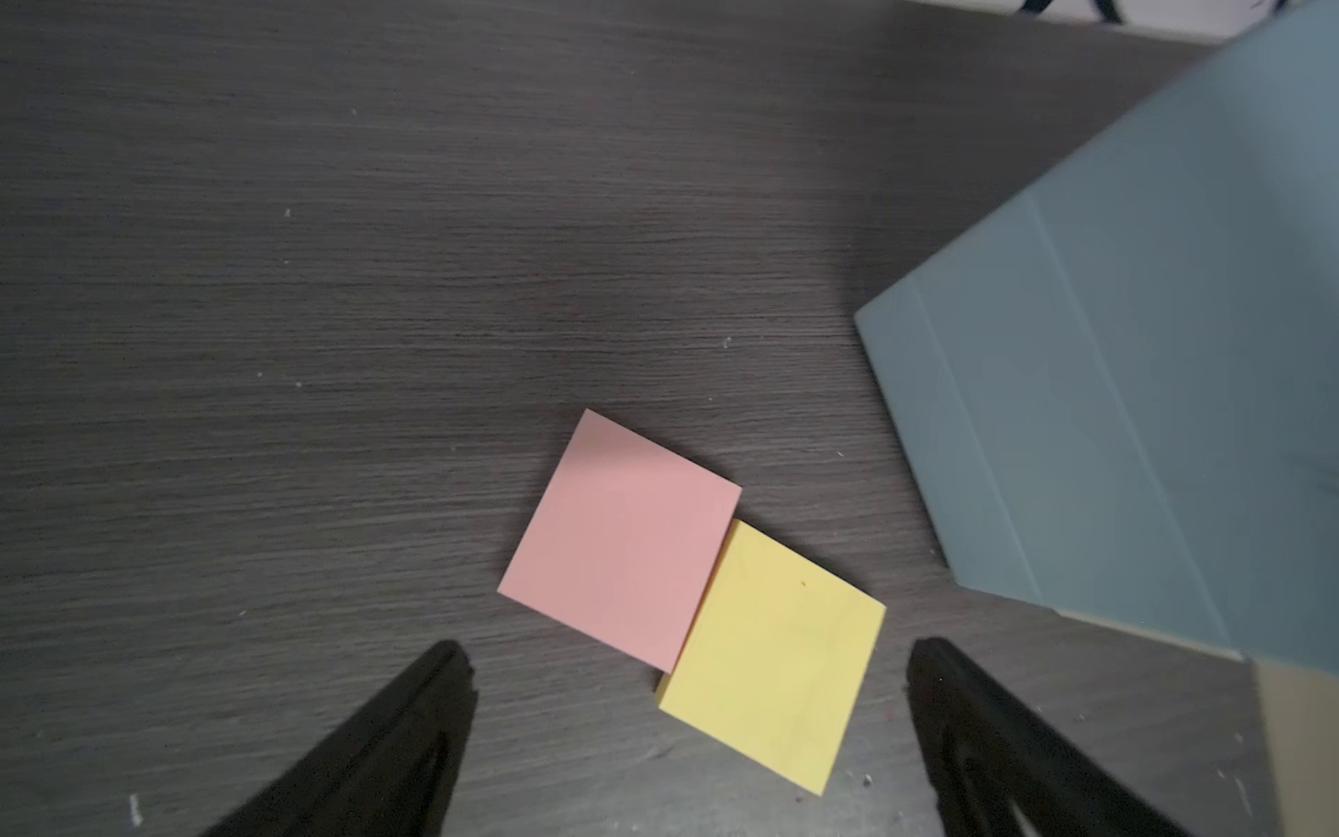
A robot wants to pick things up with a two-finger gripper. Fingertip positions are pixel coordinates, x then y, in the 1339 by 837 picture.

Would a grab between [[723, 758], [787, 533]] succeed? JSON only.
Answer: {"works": true}

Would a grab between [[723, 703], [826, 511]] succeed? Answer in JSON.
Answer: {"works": false, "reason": "finger_hits_object"}

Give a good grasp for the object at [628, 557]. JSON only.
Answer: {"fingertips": [[666, 726], [763, 520]]}

